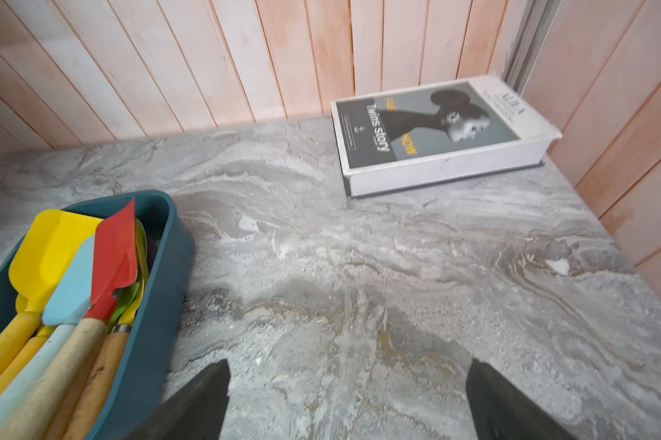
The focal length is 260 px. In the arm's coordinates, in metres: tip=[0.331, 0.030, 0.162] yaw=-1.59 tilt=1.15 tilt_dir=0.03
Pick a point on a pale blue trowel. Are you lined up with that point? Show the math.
Pale blue trowel: pixel (69, 303)
Spot straight below the gripper: (371, 421)
Offset right in the picture ≈ -0.289 m
Offset up in the picture ≈ 0.083 m
Picture right, in the arm's axes = (cos(yaw), sin(yaw)) = (cos(-1.59), sin(-1.59)) = (-0.019, -1.000)
Picture up, in the arm's axes = (-sin(yaw), cos(yaw)) = (1.000, -0.019)
Move = offset right × picture right + offset up × picture up = -0.289 × (-0.019, -1.000) + 0.083 × (1.000, -0.019) = (0.088, 0.287) m
Goal = tip + move = (0.331, 0.030) + (0.088, 0.287) = (0.419, 0.317) m
Length of the move = √(0.088² + 0.287²) = 0.300 m
Lined up (within 0.02 m)? 0.300 ≥ 0.02, so no
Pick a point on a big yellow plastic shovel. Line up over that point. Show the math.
Big yellow plastic shovel: pixel (59, 232)
Spot straight below the gripper: (371, 421)
Offset right in the picture ≈ -0.332 m
Offset up in the picture ≈ 0.152 m
Picture right, in the arm's axes = (cos(yaw), sin(yaw)) = (cos(-1.59), sin(-1.59)) = (-0.019, -1.000)
Picture up, in the arm's axes = (-sin(yaw), cos(yaw)) = (1.000, -0.019)
Move = offset right × picture right + offset up × picture up = -0.332 × (-0.019, -1.000) + 0.152 × (1.000, -0.019) = (0.158, 0.329) m
Goal = tip + move = (0.331, 0.030) + (0.158, 0.329) = (0.489, 0.359) m
Length of the move = √(0.158² + 0.329²) = 0.365 m
Lined up before the move (within 0.02 m)? 0.365 ≥ 0.02, so no
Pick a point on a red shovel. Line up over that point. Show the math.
Red shovel: pixel (113, 255)
Spot straight below the gripper: (371, 421)
Offset right in the picture ≈ -0.251 m
Offset up in the picture ≈ 0.122 m
Picture right, in the arm's axes = (cos(yaw), sin(yaw)) = (cos(-1.59), sin(-1.59)) = (-0.019, -1.000)
Picture up, in the arm's axes = (-sin(yaw), cos(yaw)) = (1.000, -0.019)
Move = offset right × picture right + offset up × picture up = -0.251 × (-0.019, -1.000) + 0.122 × (1.000, -0.019) = (0.127, 0.249) m
Goal = tip + move = (0.331, 0.030) + (0.127, 0.249) = (0.458, 0.279) m
Length of the move = √(0.127² + 0.249²) = 0.280 m
Lined up before the move (within 0.02 m)? 0.280 ≥ 0.02, so no
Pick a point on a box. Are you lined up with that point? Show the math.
Box: pixel (436, 132)
Spot straight below the gripper: (371, 421)
Offset right in the picture ≈ 0.101 m
Offset up in the picture ≈ 0.296 m
Picture right, in the arm's axes = (cos(yaw), sin(yaw)) = (cos(-1.59), sin(-1.59)) = (-0.019, -1.000)
Picture up, in the arm's axes = (-sin(yaw), cos(yaw)) = (1.000, -0.019)
Move = offset right × picture right + offset up × picture up = 0.101 × (-0.019, -1.000) + 0.296 × (1.000, -0.019) = (0.294, -0.107) m
Goal = tip + move = (0.331, 0.030) + (0.294, -0.107) = (0.625, -0.077) m
Length of the move = √(0.294² + (-0.107)²) = 0.313 m
Lined up (within 0.02 m)? 0.313 ≥ 0.02, so no
